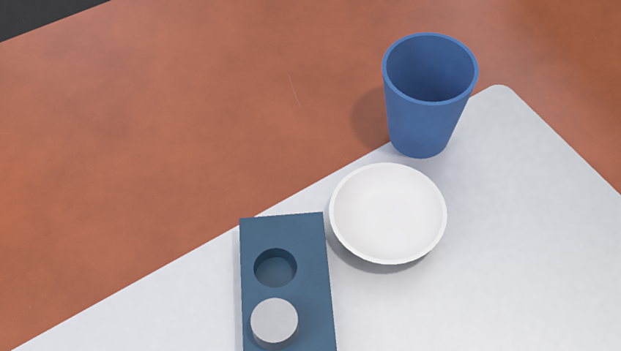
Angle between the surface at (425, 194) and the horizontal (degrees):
49
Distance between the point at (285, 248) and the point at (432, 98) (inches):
7
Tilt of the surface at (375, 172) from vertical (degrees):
29
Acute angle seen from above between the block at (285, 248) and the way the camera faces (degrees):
3
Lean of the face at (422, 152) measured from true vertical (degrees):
7
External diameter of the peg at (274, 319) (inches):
1
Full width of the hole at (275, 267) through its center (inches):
1
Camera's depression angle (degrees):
57
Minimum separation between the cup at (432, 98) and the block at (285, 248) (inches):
3
